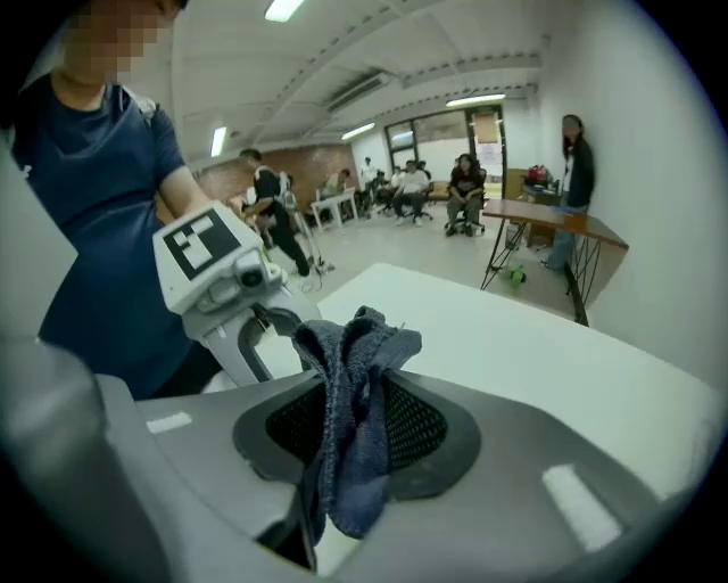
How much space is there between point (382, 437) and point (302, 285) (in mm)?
2097

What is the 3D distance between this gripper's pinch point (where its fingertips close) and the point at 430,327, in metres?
0.244

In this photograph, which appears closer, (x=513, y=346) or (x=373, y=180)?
(x=513, y=346)

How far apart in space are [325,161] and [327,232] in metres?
2.385

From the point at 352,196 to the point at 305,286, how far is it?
266.5 centimetres

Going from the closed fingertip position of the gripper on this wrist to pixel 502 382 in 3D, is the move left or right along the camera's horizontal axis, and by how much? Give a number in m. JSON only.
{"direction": "right", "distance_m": 0.210}

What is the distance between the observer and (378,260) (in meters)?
2.251

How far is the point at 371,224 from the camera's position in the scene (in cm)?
360.0

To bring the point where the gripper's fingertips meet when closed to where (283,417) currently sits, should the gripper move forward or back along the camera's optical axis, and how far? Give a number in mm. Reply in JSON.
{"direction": "back", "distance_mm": 49}

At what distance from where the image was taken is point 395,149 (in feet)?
13.627

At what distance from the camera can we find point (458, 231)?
2.463m

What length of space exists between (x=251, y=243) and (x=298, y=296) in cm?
6.2

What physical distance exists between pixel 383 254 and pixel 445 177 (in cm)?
338.6

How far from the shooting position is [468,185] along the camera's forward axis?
6.722 feet

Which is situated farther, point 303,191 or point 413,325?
point 303,191

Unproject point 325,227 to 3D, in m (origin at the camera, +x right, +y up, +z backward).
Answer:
(-0.908, 1.463, -4.054)

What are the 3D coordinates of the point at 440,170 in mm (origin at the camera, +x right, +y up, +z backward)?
(2053, 3062, -3788)

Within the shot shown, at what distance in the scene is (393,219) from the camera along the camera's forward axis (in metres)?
3.654

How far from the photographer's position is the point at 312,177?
4.129 meters

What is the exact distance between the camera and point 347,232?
11.352 ft

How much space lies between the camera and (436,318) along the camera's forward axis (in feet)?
1.060

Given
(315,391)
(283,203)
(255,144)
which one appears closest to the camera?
(315,391)

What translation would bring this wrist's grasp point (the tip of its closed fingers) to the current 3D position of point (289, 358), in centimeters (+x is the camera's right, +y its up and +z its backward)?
(-13.8, -8.9, -20.5)

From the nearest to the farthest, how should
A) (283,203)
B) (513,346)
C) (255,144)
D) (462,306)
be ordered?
(513,346) → (462,306) → (283,203) → (255,144)

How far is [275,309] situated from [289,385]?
80 mm

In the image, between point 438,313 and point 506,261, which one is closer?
point 438,313

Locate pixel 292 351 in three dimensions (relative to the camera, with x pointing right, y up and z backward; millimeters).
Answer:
(-143, -133, -325)
